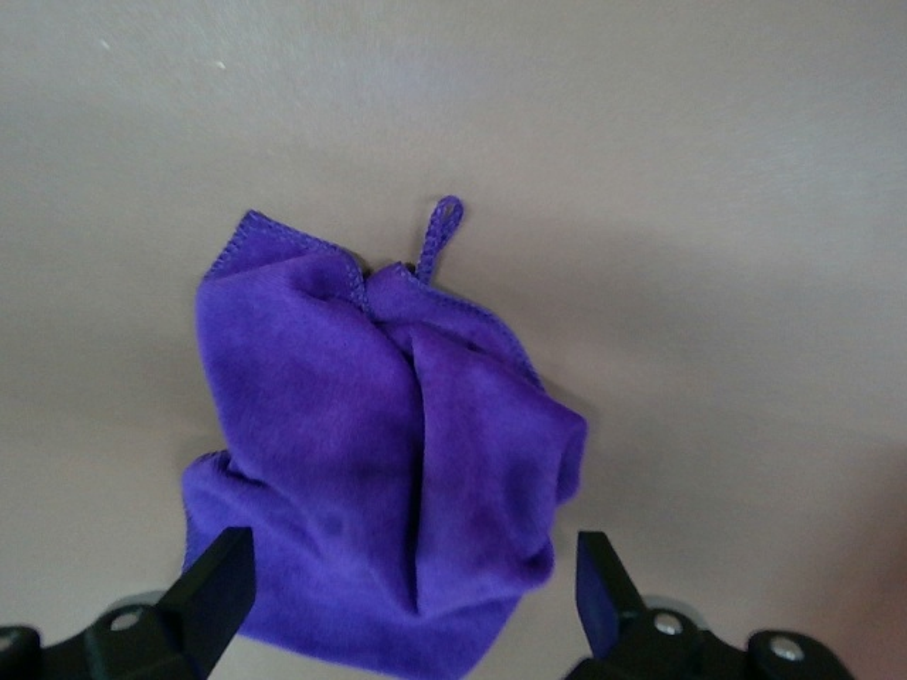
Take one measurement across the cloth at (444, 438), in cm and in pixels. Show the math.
Actual size ≈ 14.8 cm
Endpoints: (220, 421), (582, 449)
Size in the image = sqrt((582 - 220)^2 + (449 - 421)^2) = 363 px
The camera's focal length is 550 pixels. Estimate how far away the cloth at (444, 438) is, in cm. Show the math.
Depth = focal length * actual size / size in the image = 550 * 14.8 / 363 = 22.4 cm
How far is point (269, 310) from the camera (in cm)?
20.7
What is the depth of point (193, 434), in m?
0.25
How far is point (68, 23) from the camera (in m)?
0.19
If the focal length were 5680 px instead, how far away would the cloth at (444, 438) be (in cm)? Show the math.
Depth = focal length * actual size / size in the image = 5680 * 14.8 / 363 = 231.6 cm
